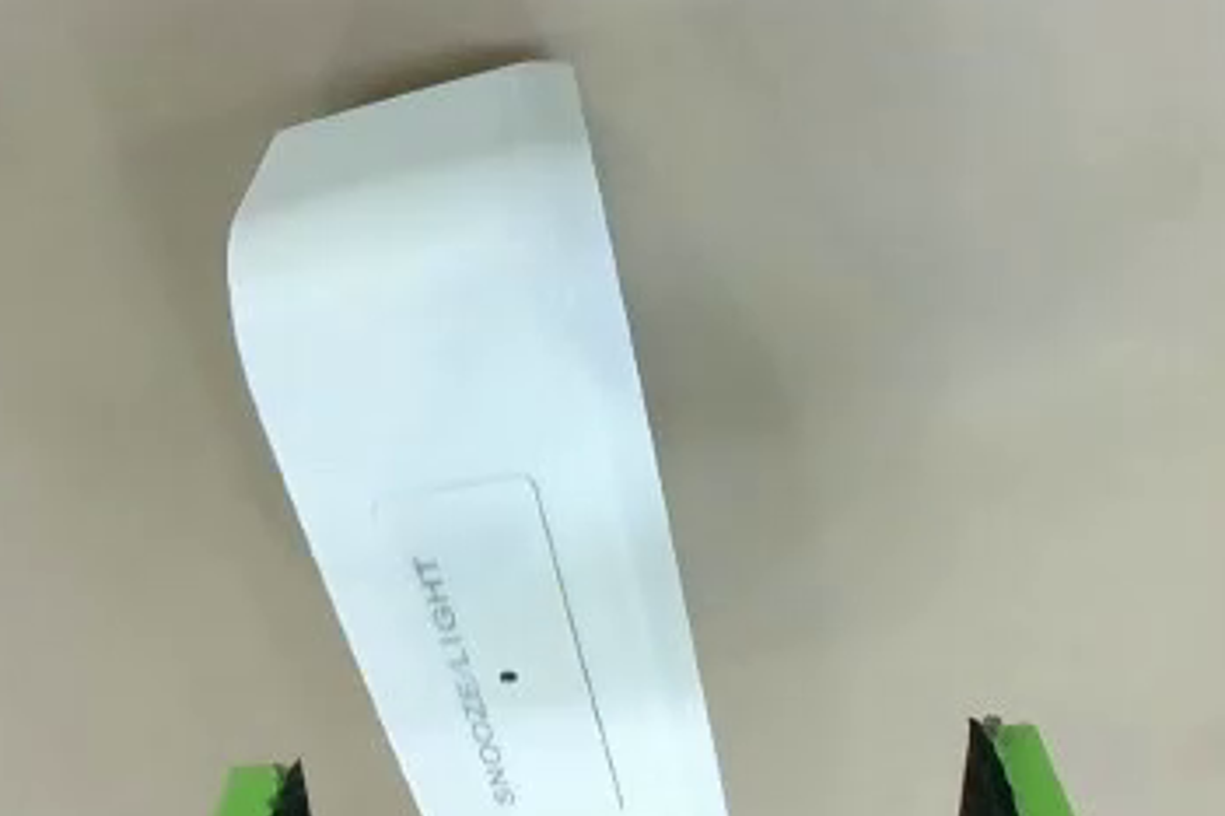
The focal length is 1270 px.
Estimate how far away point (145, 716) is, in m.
0.27
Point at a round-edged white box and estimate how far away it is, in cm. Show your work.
Position in the image: (463, 471)
Edge pixels: (305, 545), (658, 470)
Size in the image = √((658 - 305)² + (545 - 470)²) = 361 px
True size ≈ 4.7 cm
Distance from the camera = focal length · true size / size in the image = 1270 · 4.7 / 361 = 16.5 cm
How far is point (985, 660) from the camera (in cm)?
28.2
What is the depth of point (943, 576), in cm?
26.9
